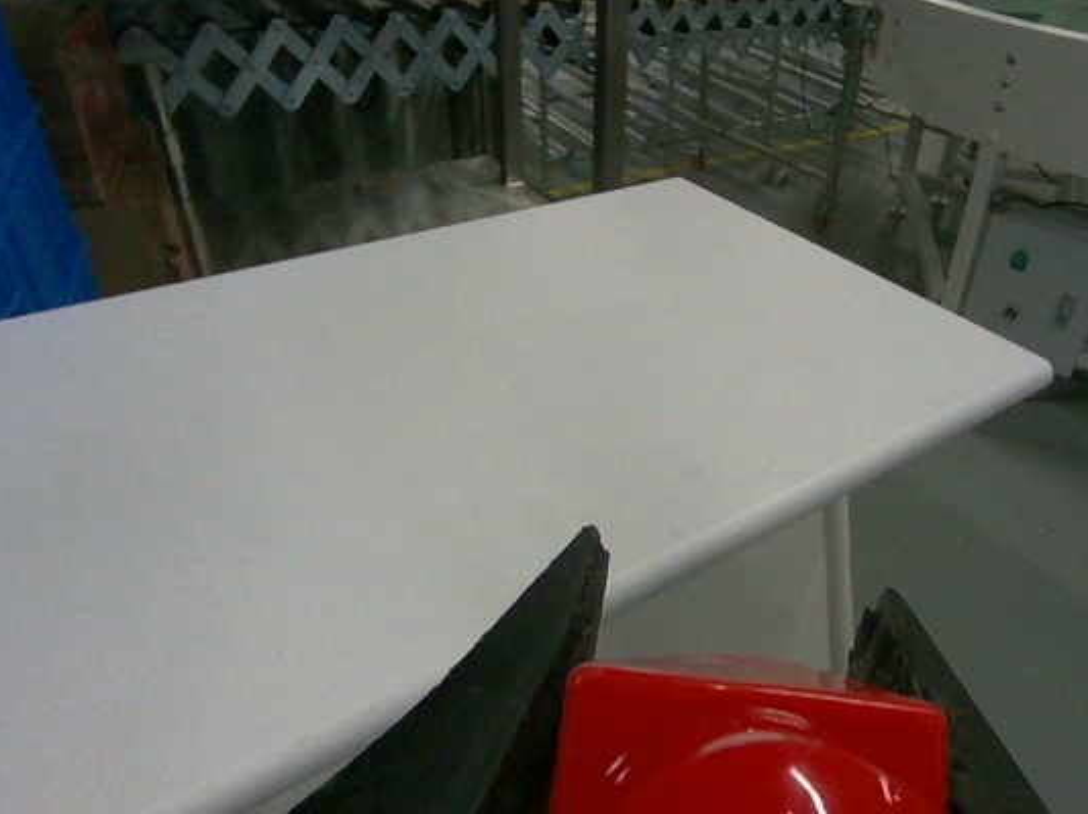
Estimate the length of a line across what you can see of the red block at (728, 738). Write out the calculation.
True size ≈ 3.2 cm
Endpoints: (560, 738), (948, 738)
Size in pixels = 948 - 560 = 388 px
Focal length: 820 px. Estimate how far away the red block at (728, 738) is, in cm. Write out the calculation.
Distance = focal length × true size / size in pixels = 820 × 3.2 / 388 = 6.8 cm
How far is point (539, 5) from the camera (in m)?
1.827
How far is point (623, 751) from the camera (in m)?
0.065
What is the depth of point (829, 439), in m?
0.541
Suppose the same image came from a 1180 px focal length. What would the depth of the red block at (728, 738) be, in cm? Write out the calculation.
Distance = focal length × true size / size in pixels = 1180 × 3.2 / 388 = 9.7 cm
